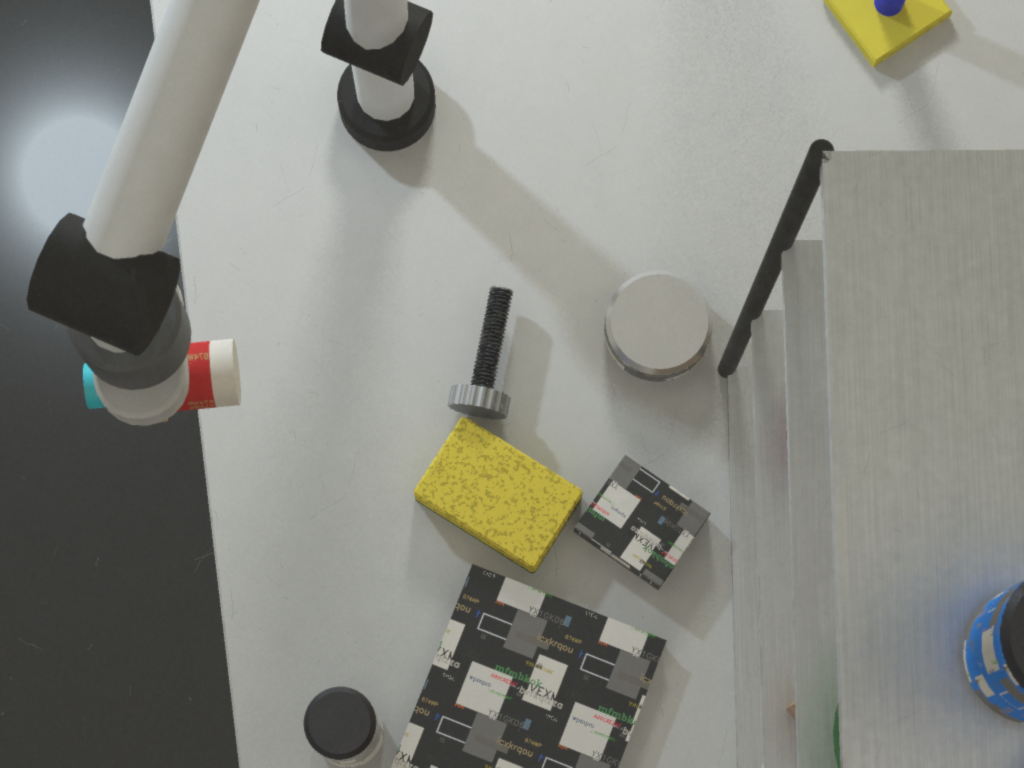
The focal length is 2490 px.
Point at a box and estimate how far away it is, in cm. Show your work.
Location: (641, 522)
Opposite edges: (599, 493), (684, 552)
Span in the image = sqrt((684 - 599)^2 + (552 - 493)^2) = 103 px
True span: about 8.1 cm
Depth = focal length * true span / span in the image = 2490 * 8.1 / 103 = 195.8 cm
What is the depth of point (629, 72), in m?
2.047
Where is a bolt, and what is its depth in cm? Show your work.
Location: (486, 364)
Opposite edges: (476, 416), (502, 287)
Span in the image = sqrt((502 - 476)^2 + (416 - 287)^2) = 132 px
True span: about 10.6 cm
Depth = focal length * true span / span in the image = 2490 * 10.6 / 132 = 200.0 cm
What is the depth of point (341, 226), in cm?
202.0
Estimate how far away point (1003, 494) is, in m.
1.369
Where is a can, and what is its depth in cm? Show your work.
Location: (658, 326)
Opposite edges: (645, 379), (671, 272)
Span in the image = sqrt((671 - 645)^2 + (379 - 272)^2) = 110 px
True span: about 8.8 cm
Depth = focal length * true span / span in the image = 2490 * 8.8 / 110 = 199.2 cm
